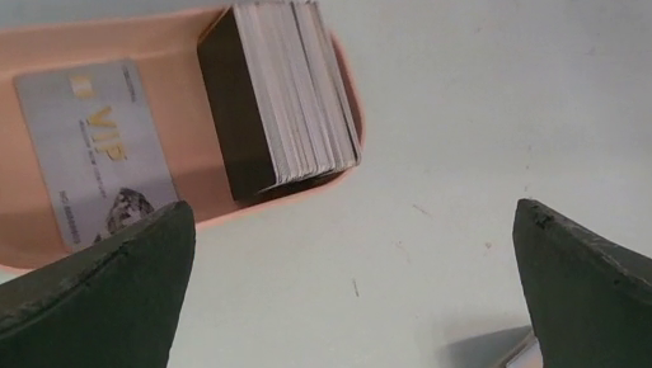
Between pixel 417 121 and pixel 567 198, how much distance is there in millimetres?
142

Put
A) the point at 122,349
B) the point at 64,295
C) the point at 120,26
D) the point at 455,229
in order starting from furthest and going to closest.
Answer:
the point at 455,229 > the point at 120,26 > the point at 122,349 > the point at 64,295

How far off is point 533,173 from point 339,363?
0.198m

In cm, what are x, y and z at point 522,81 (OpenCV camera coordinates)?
(15.0, -7.8, 40.3)

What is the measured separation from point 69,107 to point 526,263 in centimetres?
22.4

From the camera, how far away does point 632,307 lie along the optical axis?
0.274 ft

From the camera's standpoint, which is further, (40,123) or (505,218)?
(505,218)

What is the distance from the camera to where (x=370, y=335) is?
1.046 ft

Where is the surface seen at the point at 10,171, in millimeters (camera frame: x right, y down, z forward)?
(-141, -6, 252)

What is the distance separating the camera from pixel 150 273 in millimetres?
120

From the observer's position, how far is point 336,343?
12.17 inches

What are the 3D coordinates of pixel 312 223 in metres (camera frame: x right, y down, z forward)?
(-0.007, 0.022, 0.313)

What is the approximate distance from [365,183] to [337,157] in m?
0.074

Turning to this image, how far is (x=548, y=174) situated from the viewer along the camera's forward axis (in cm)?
40.0

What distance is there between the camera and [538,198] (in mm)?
392

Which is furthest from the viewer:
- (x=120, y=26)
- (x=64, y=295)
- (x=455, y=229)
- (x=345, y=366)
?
(x=455, y=229)

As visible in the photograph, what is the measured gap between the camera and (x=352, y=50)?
34.1 cm

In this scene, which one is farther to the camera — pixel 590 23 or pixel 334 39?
pixel 590 23

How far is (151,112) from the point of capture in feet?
0.928

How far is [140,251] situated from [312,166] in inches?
5.71

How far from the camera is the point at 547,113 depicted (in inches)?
16.10

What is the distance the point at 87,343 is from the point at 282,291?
8.23 inches

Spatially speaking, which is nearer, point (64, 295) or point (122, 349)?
point (64, 295)
